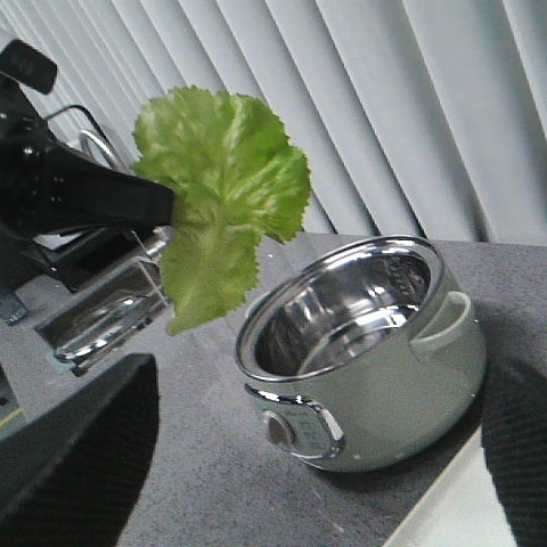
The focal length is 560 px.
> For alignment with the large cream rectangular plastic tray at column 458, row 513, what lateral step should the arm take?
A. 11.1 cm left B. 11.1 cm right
B.
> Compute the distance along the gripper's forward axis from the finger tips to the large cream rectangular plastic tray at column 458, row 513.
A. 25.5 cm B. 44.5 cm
A.
